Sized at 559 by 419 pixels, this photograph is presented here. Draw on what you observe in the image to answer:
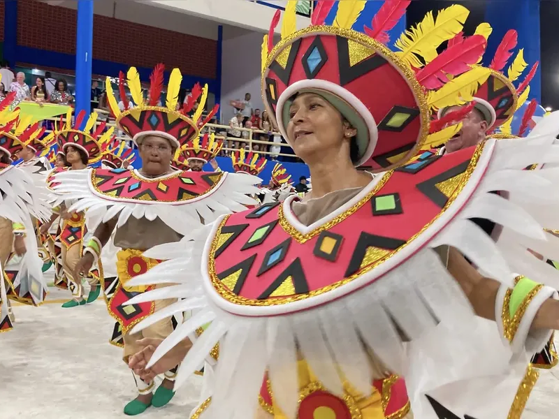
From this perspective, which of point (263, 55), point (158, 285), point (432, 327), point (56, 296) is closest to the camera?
point (432, 327)

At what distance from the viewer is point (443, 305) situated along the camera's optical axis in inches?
42.9

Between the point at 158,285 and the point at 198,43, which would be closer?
the point at 158,285

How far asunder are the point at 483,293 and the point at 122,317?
2.37m

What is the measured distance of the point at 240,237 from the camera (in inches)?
58.8

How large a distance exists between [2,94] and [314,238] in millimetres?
10316

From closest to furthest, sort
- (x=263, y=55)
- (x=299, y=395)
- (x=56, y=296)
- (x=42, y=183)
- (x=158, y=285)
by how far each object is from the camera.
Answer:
(x=299, y=395) < (x=263, y=55) < (x=158, y=285) < (x=42, y=183) < (x=56, y=296)

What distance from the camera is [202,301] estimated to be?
1351mm

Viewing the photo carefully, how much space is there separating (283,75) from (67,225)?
494 cm

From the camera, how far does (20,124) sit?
15.7 feet

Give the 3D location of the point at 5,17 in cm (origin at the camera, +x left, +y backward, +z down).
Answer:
(690, -1411, -482)

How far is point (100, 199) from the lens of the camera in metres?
3.19

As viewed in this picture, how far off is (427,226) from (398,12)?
1.95ft

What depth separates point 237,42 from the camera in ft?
55.9

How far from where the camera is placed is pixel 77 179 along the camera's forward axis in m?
3.40

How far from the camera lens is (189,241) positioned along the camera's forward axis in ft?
5.28

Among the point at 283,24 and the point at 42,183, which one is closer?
the point at 283,24

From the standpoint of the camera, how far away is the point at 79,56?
9837 millimetres

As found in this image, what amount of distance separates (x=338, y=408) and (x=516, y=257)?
53 cm

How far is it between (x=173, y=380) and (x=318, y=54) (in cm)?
247

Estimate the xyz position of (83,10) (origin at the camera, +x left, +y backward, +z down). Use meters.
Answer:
(3.45, -9.88, -3.50)

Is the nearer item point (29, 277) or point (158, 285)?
point (158, 285)

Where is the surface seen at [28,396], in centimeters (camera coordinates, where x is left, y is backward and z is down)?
(152, -340, 113)
